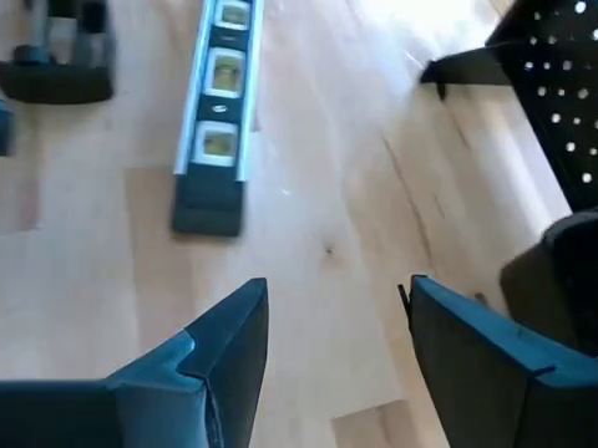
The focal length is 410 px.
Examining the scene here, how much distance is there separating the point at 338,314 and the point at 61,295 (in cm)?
14.5

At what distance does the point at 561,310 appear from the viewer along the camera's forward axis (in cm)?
15.6

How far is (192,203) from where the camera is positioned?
22.3 cm

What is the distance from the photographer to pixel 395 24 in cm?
35.1

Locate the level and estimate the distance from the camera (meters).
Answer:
(211, 118), 0.250 meters

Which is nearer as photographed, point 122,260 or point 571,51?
point 122,260

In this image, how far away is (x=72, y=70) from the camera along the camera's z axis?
0.23 meters

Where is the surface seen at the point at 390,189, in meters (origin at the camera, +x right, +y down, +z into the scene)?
(0.062, -0.023, 0.273)

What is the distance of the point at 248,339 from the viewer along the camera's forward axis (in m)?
0.08

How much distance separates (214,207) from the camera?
0.23 meters

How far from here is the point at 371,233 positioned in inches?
10.07

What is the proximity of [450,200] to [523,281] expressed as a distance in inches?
4.33

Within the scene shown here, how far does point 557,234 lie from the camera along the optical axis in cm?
16.2

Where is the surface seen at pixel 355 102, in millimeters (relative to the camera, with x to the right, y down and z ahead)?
(43, -91, 301)

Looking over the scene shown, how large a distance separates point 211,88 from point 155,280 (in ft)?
0.42

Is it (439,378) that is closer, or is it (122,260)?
(439,378)

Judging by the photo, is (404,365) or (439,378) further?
(404,365)

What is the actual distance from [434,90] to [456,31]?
0.09 m
